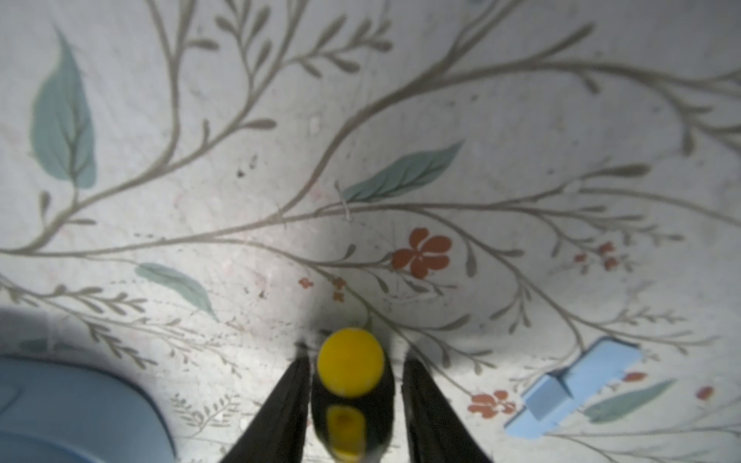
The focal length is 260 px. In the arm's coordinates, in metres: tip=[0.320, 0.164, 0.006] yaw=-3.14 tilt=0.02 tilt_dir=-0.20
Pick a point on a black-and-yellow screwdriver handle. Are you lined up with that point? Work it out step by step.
Black-and-yellow screwdriver handle: pixel (350, 361)
Going straight down, the gripper lands at: (361, 374)
Error right in the image: about -0.003 m
Error up in the image: about 0.021 m
Image right, in the arm's axes = (cos(yaw), sin(yaw)) = (cos(-3.14), sin(-3.14)) = (-1.000, -0.002)
Image up, in the arm's axes = (-sin(yaw), cos(yaw)) = (0.002, -1.000)
Move = error right * image right + error up * image up = -0.003 * (-1.000, -0.002) + 0.021 * (0.002, -1.000) = (0.003, -0.021) m
Goal = tip + move = (0.320, 0.164) + (0.003, -0.021) = (0.323, 0.143) m
Length of the move = sqrt(0.003^2 + (-0.021)^2) = 0.021 m
Lined up (within 0.02 m)? 0.021 >= 0.02, so no
